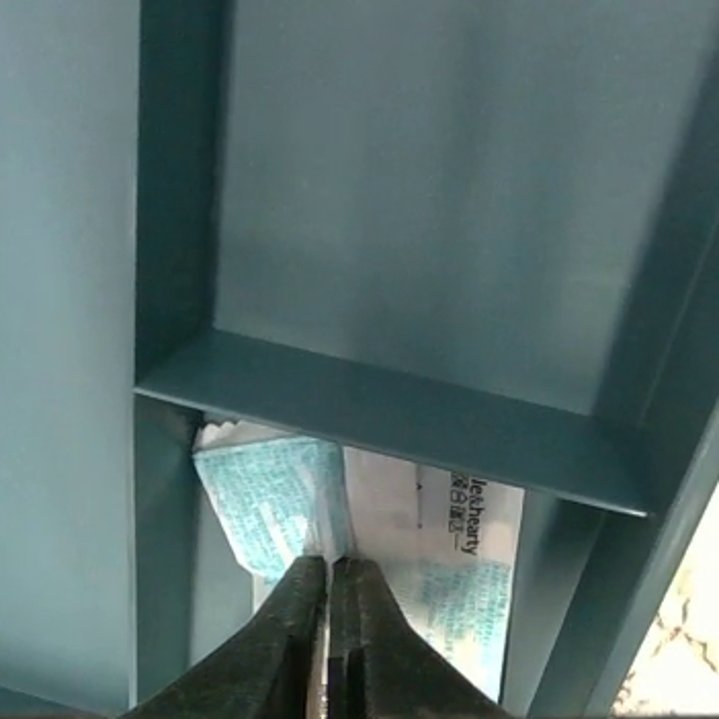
Where does the blue-and-white packet at <408, 564> sit, left or right, with respect to the gripper? Use a full sentence.
From the hand's current position, the blue-and-white packet at <408, 564> is to the right.
